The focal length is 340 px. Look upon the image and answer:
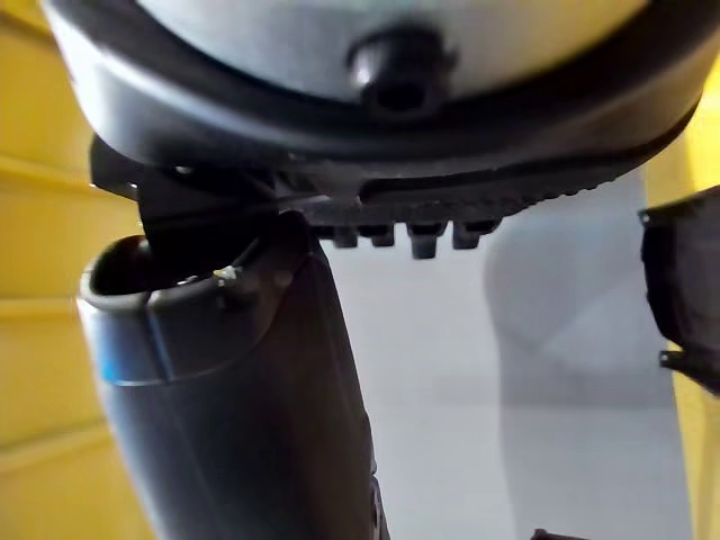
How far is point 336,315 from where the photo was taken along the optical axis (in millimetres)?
86

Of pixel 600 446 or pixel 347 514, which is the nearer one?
pixel 347 514

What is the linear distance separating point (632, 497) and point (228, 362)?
0.233 m

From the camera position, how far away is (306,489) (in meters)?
0.075

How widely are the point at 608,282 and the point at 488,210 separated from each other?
9.3 cm

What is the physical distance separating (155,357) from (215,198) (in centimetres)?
3.3

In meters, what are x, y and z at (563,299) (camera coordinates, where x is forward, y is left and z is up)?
(0.152, -0.087, -0.011)

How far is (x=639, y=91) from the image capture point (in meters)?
0.058

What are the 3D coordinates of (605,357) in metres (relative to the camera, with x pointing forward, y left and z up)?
(0.191, -0.133, -0.046)

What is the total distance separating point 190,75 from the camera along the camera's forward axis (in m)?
0.049

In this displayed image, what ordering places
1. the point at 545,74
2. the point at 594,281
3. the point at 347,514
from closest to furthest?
the point at 545,74 → the point at 347,514 → the point at 594,281

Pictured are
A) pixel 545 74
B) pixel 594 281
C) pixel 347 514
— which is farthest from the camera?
pixel 594 281

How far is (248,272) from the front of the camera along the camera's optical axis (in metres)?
0.065

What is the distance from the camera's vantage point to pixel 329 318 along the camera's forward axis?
0.083m

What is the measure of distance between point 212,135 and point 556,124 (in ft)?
0.192

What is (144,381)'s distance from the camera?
6.6cm

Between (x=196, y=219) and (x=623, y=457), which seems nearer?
(x=196, y=219)

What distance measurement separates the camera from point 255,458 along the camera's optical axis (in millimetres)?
72

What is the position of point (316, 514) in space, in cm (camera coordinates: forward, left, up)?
(7.4, 1.1, -5.2)

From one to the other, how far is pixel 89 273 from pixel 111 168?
0.023 metres

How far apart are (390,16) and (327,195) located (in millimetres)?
33

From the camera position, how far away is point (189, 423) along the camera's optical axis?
7.0 centimetres
